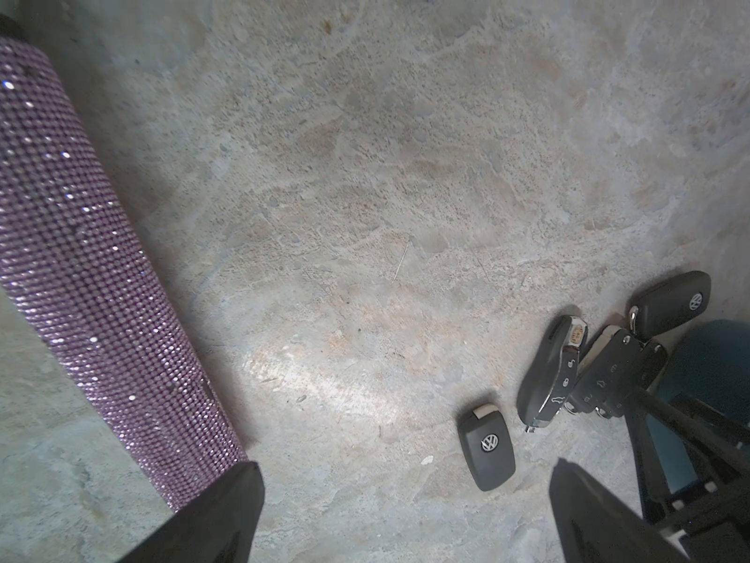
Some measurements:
After a left-right flip of the picture, where would the glittery purple roll sit relative to the black car key at pixel (671,303): right or left?
right
If the arm must grab whichever item is horizontally nearer the left edge of the image, which does it take, the glittery purple roll or the black car key at pixel (671,303)?
the glittery purple roll
